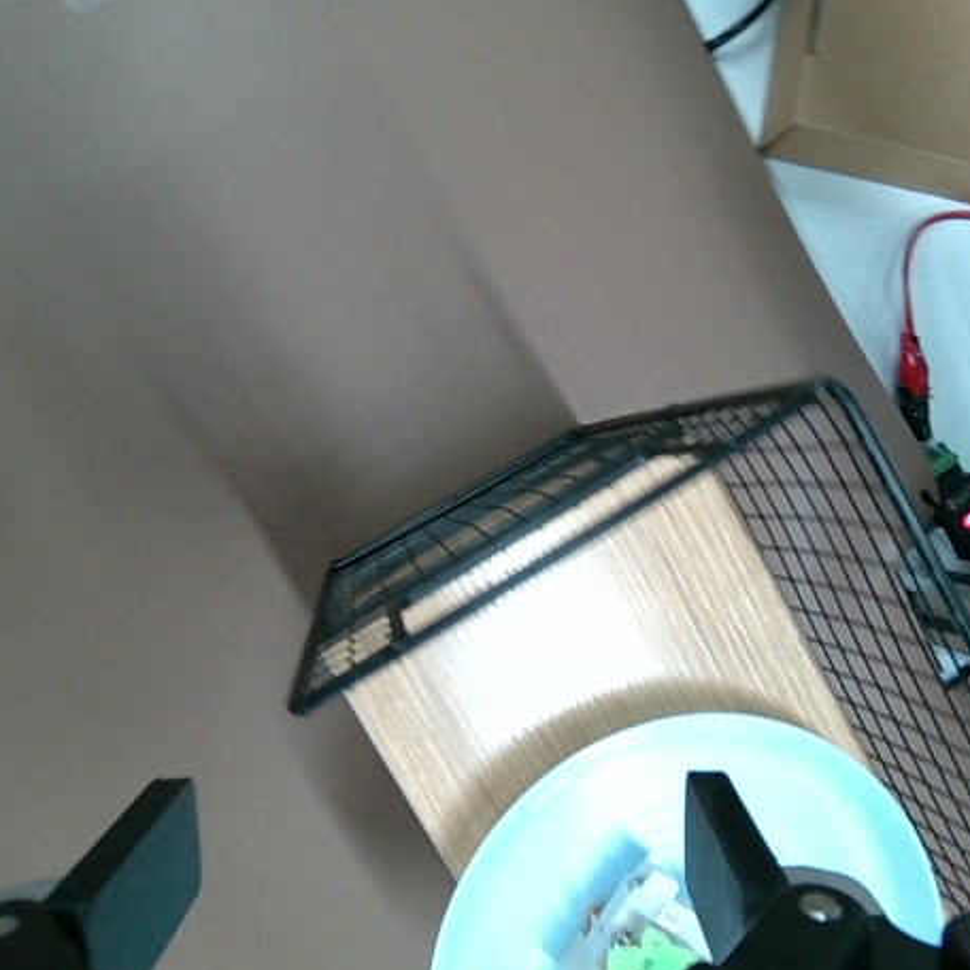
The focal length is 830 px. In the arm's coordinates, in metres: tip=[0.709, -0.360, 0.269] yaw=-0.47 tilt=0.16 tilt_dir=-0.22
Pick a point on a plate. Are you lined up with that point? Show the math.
Plate: pixel (607, 811)
Going straight down, the gripper lands at: (414, 649)
Gap right in the picture: about 0.066 m
Gap up in the picture: about -0.061 m
Picture right, in the arm's axes = (cos(yaw), sin(yaw)) = (cos(-0.47), sin(-0.47)) = (0.892, -0.453)
Picture up, in the arm's axes = (-sin(yaw), cos(yaw)) = (0.453, 0.892)
Move = gap right * picture right + gap up * picture up = 0.066 * (0.892, -0.453) + (-0.061) * (0.453, 0.892) = (0.031, -0.084) m
Target = tip + move = (0.709, -0.360) + (0.031, -0.084) = (0.740, -0.444) m
Distance to move = sqrt(0.031^2 + (-0.084)^2) = 0.090 m
Lined up (within 0.02 m)? 0.090 >= 0.02, so no
